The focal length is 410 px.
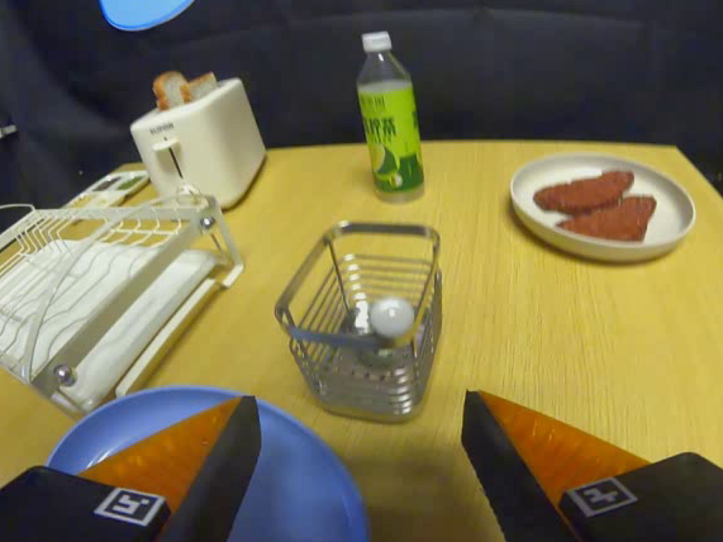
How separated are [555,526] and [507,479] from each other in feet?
0.10

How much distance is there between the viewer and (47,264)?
48.8cm

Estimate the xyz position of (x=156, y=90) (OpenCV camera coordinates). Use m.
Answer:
(-0.296, -0.289, 0.487)

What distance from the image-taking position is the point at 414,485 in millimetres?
210

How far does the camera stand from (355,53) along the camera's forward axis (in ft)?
2.00

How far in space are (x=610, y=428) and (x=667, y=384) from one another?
58 millimetres

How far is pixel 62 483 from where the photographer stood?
6.6 cm

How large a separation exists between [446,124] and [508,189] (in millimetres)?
284

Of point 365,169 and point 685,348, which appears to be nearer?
point 685,348

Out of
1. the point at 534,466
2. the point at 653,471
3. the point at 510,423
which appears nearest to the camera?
the point at 653,471

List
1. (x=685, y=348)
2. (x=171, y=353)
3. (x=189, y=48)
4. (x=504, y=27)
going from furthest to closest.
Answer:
(x=189, y=48), (x=504, y=27), (x=171, y=353), (x=685, y=348)

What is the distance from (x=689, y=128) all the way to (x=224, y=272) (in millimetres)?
852

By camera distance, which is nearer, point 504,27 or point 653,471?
point 653,471

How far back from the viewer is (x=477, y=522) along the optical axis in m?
0.18

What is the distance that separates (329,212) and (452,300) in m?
0.23

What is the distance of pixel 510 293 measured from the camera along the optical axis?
0.33m

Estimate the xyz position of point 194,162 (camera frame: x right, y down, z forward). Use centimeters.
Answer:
(-21.4, -15.5, 48.2)

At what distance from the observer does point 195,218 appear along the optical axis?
1.169ft

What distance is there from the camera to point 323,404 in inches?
10.43

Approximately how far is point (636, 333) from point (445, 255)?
0.19 meters

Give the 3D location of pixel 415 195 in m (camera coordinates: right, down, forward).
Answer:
(0.064, -0.101, 0.478)

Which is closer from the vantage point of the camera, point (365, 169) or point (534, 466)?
point (534, 466)

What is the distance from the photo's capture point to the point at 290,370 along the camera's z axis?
0.31 m
